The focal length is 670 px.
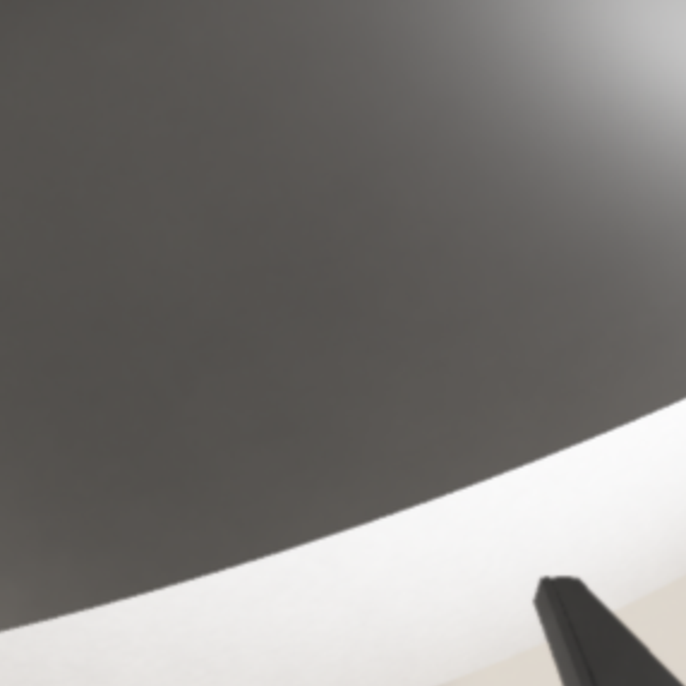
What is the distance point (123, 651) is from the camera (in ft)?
7.214

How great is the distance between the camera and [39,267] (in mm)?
272

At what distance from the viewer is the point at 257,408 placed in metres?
0.384

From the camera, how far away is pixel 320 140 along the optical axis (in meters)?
0.276

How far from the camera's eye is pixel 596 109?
0.307 meters

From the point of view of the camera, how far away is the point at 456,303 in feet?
1.229

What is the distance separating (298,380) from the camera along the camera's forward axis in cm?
37.7
